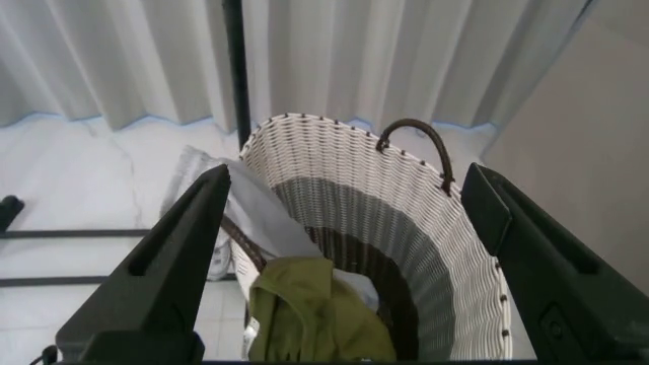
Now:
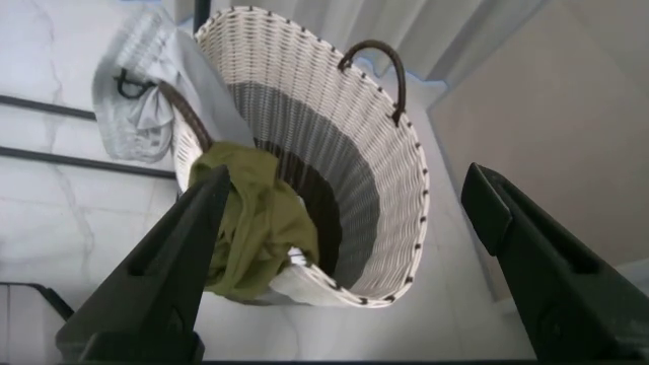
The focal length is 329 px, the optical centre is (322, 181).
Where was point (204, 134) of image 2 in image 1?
[257, 255]
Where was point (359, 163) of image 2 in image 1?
[419, 237]
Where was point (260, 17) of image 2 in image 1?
[295, 120]
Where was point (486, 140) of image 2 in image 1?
[556, 176]
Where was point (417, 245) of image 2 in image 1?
[504, 332]
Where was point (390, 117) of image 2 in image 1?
[440, 187]
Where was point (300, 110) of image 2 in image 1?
[349, 193]
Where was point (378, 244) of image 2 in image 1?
[459, 328]
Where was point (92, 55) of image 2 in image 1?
[163, 177]
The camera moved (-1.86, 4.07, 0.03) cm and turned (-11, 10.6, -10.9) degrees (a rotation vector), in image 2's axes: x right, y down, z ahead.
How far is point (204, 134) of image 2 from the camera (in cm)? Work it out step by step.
In image 1: (257, 255)
Lens distortion: small
Without the rotation = (257, 255) rotated by (11, -10.6, 10.9) degrees = (185, 173)
Parallax in y = 173 − 134 = 39 px
Pixels from centre = 173 − 181 = -8 px
Depth = (focal length × move down − pixels from centre × move ahead) ÷ parallax = (329 × 4.07 − (-8) × 0.03) ÷ 39 = (1339.03 − (-0.24)) ÷ 39 = 1339.27 ÷ 39 = 34.3 cm
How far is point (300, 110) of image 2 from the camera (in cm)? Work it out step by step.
In image 1: (349, 193)
Lens distortion: small
Without the rotation = (349, 193) rotated by (11, -10.6, 10.9) degrees = (291, 129)
Parallax in y = 129 − 110 = 19 px
Pixels from centre = 129 − 181 = -52 px
Depth = (focal length × move down − pixels from centre × move ahead) ÷ parallax = (329 × 4.07 − (-52) × 0.03) ÷ 19 = (1339.03 − (-1.56)) ÷ 19 = 1340.59 ÷ 19 = 70.6 cm
